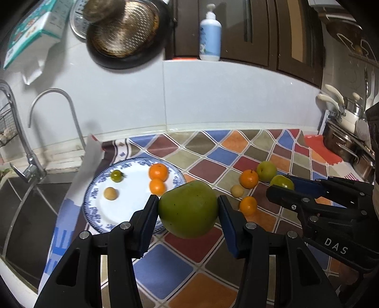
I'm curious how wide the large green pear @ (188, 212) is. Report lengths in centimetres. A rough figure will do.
5 centimetres.
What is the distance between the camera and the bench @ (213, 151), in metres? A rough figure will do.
0.41 metres.
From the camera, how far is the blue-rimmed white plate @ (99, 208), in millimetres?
236 millimetres.
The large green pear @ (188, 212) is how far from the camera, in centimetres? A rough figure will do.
10 centimetres.
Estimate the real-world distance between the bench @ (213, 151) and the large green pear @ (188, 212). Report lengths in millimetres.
322 millimetres.
